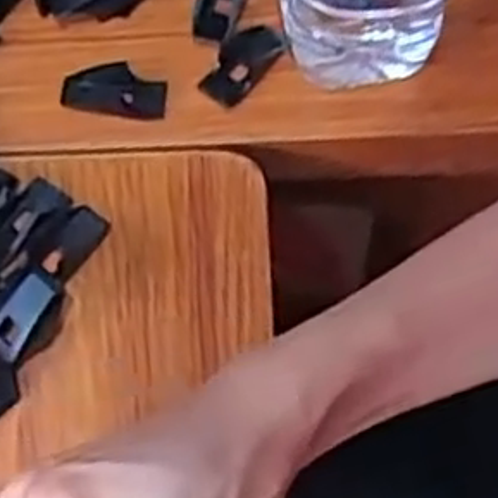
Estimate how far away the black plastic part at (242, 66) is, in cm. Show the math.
Endpoints: (271, 27), (211, 99)
Physical size ≈ 3.9 cm
Size in pixels = √((271 - 211)² + (99 - 27)²) = 94 px
Focal length ≈ 1100 px
Distance = focal length × physical size / size in pixels = 1100 × 3.9 / 94 = 45.6 cm
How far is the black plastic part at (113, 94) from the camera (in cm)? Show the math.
Endpoints: (63, 82), (167, 98)
Physical size ≈ 4.3 cm
Size in pixels = √((167 - 63)² + (98 - 82)²) = 105 px
Distance = focal length × physical size / size in pixels = 1100 × 4.3 / 105 = 45.0 cm
